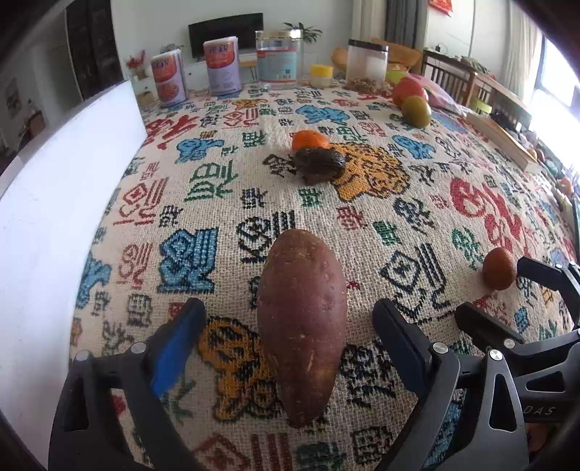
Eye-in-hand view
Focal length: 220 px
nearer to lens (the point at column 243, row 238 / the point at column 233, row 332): the point at column 233, row 332
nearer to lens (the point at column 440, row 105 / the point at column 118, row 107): the point at column 118, row 107
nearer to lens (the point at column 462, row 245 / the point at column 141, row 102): the point at column 462, row 245
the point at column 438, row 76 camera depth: 51.1 inches
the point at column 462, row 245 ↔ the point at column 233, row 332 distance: 6.9 inches
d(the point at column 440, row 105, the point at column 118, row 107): 23.3 inches
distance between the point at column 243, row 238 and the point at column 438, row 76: 94.4 inches
